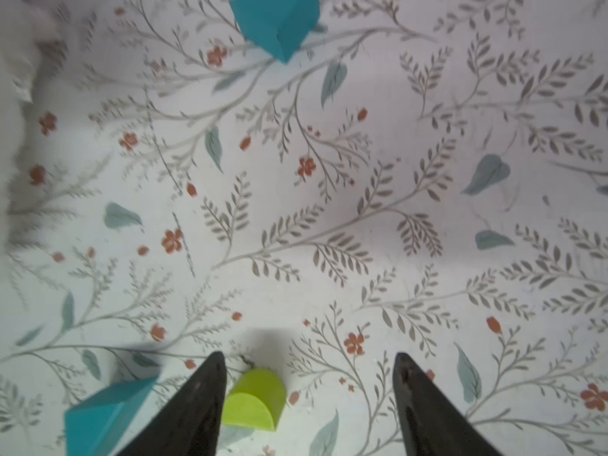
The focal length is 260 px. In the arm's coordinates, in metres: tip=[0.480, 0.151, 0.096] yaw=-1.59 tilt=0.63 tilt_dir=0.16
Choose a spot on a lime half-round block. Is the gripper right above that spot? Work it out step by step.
Lime half-round block: pixel (255, 399)
Spot straight below the gripper: (325, 325)
Offset right in the image: about -0.035 m
Offset up in the image: about -0.032 m
Image right, in the arm's axes = (cos(yaw), sin(yaw)) = (cos(-1.59), sin(-1.59)) = (-0.019, -1.000)
Image up, in the arm's axes = (-sin(yaw), cos(yaw)) = (1.000, -0.019)
Move = offset right * image right + offset up * image up = -0.035 * (-0.019, -1.000) + (-0.032) * (1.000, -0.019) = (-0.031, 0.036) m
New position = tip + move = (0.480, 0.151) + (-0.031, 0.036) = (0.449, 0.187) m
Distance to move = sqrt((-0.031)^2 + 0.036^2) = 0.048 m
Lined up (within 0.02 m)? 0.048 >= 0.02, so no
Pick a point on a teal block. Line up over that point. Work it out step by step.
Teal block: pixel (98, 420)
Spot straight below the gripper: (325, 325)
Offset right in the image: about -0.133 m
Offset up in the image: about -0.050 m
Image right, in the arm's axes = (cos(yaw), sin(yaw)) = (cos(-1.59), sin(-1.59)) = (-0.019, -1.000)
Image up, in the arm's axes = (-sin(yaw), cos(yaw)) = (1.000, -0.019)
Move = offset right * image right + offset up * image up = -0.133 * (-0.019, -1.000) + (-0.050) * (1.000, -0.019) = (-0.047, 0.134) m
New position = tip + move = (0.480, 0.151) + (-0.047, 0.134) = (0.433, 0.285) m
Distance to move = sqrt((-0.047)^2 + 0.134^2) = 0.142 m
Lined up before the move (within 0.02 m)? 0.142 >= 0.02, so no
